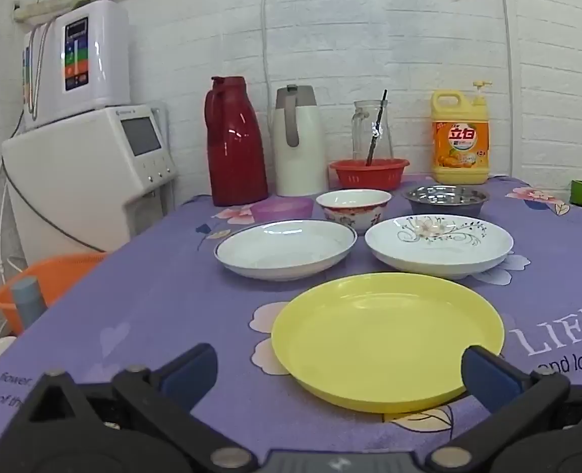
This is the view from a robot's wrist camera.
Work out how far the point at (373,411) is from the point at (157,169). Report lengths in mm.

Best guess: 839 mm.

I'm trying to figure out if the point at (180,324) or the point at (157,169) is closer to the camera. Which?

The closer one is the point at (180,324).

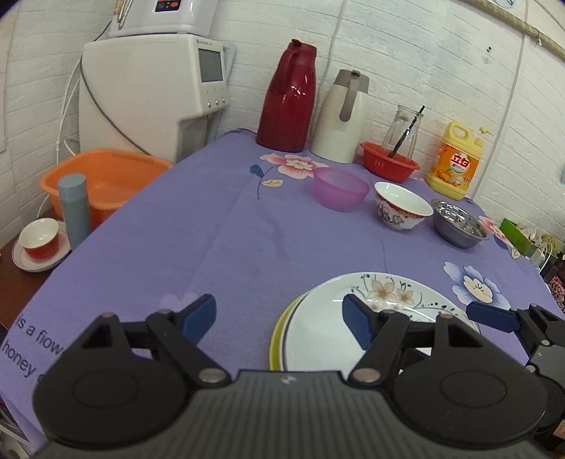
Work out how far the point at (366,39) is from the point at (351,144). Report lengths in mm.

Best guess: 364 mm.

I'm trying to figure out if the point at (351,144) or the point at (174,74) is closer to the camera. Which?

The closer one is the point at (174,74).

